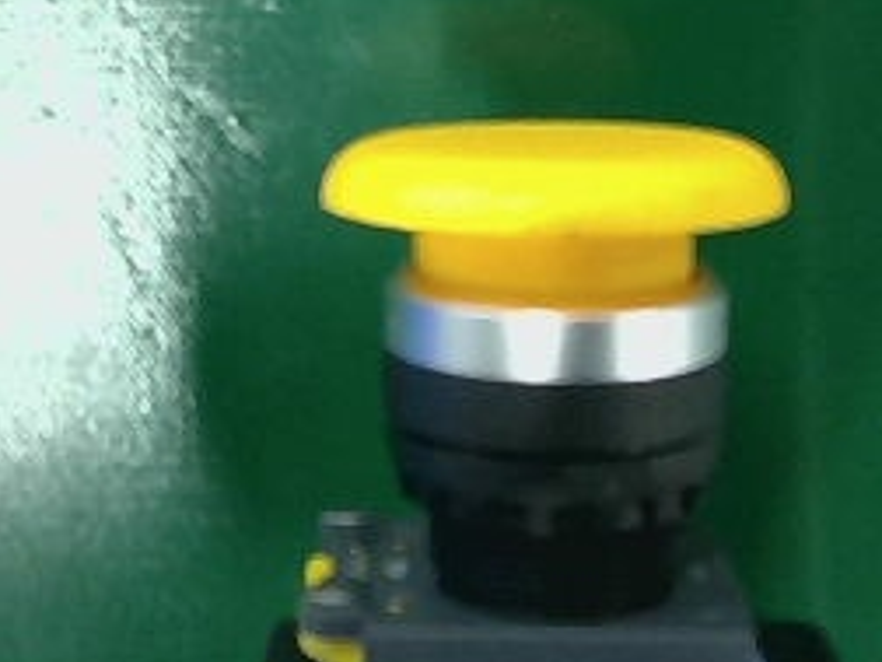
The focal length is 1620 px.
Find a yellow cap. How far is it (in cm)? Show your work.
Pixel: (554, 183)
Opposite edges: (334, 213), (782, 213)
Span in pixels = 782 - 334 = 448 px
True span ≈ 4.1 cm
Depth = focal length × true span / span in pixels = 1620 × 4.1 / 448 = 14.8 cm
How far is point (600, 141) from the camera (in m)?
0.150
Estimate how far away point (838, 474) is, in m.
0.189
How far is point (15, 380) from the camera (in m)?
0.185
